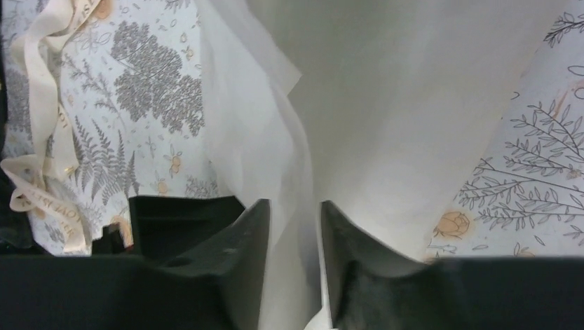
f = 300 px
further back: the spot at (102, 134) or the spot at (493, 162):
The spot at (102, 134).
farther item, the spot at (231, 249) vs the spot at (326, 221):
The spot at (326, 221).
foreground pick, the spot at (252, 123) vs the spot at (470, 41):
The spot at (470, 41).
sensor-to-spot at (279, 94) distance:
0.216 metres.
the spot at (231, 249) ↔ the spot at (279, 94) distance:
0.151 metres.
